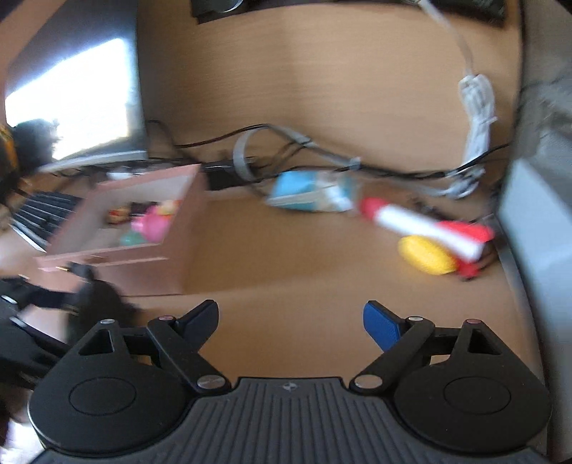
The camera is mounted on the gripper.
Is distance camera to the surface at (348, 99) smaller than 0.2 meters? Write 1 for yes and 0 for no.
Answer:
0
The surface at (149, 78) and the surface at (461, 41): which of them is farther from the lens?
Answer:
surface at (149, 78)
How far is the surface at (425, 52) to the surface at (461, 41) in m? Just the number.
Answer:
0.061
